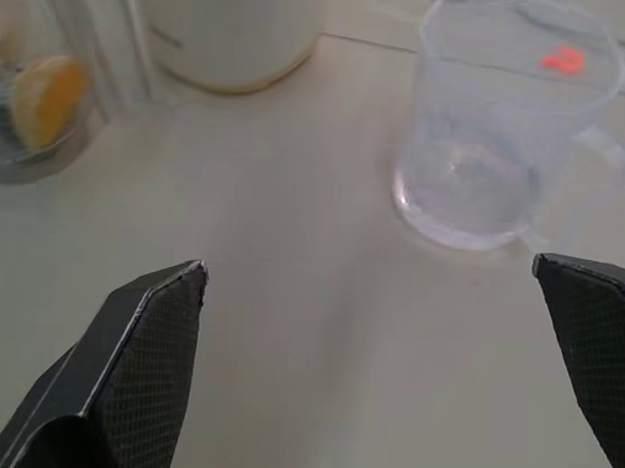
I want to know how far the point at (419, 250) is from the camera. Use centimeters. 27.6 centimeters, roughly.
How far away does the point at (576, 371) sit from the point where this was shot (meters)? Maybe 0.086 meters.
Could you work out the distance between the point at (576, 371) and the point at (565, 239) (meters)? Somewhere around 0.217 meters.
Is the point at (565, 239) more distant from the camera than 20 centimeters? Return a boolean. true
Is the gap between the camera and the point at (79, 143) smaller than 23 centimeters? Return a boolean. false
